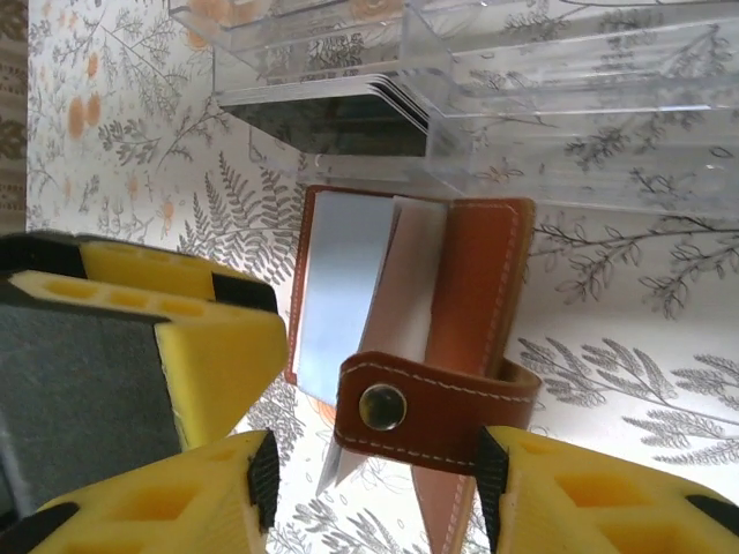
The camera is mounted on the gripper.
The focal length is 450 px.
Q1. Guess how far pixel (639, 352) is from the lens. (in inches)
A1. 5.7 inches

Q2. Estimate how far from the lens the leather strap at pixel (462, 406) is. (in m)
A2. 0.097 meters

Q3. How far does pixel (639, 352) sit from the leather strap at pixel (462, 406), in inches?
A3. 3.2 inches

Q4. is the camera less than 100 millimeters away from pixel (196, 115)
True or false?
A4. false

